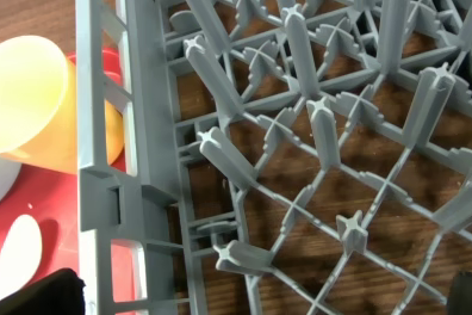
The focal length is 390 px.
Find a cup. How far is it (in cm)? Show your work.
Position in the image: (18, 113)
Edge pixels: (13, 159), (40, 37)
Apparent size = √((40 − 13)² + (159 − 37)²) = 125 px
Physical size ≈ 7.5 cm
Depth = focal length × physical size / apparent size = 390 × 7.5 / 125 = 23.4 cm
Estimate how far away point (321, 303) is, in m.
0.220
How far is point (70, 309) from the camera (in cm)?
9.0
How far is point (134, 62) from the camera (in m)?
0.245
